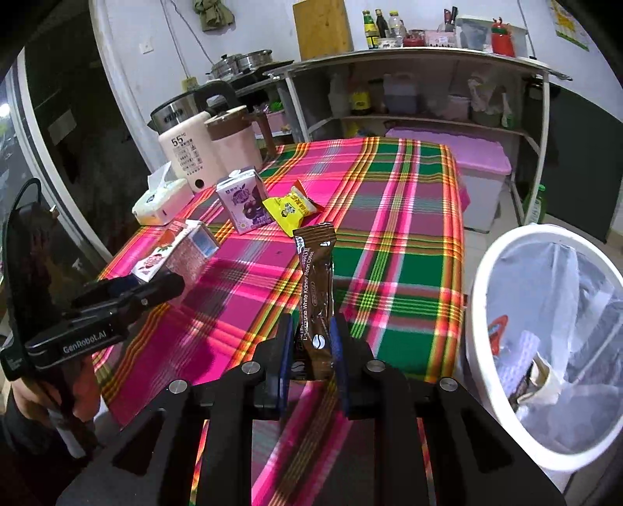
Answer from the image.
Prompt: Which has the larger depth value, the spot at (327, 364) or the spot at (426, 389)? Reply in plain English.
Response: The spot at (327, 364) sits farther back.

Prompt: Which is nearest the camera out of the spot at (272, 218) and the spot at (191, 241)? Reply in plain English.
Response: The spot at (191, 241) is the nearer one.

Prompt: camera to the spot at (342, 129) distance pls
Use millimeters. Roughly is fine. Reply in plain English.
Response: The depth is 1203 mm.

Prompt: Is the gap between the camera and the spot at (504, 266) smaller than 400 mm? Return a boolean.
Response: True

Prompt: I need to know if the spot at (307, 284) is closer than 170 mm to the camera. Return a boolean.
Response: True

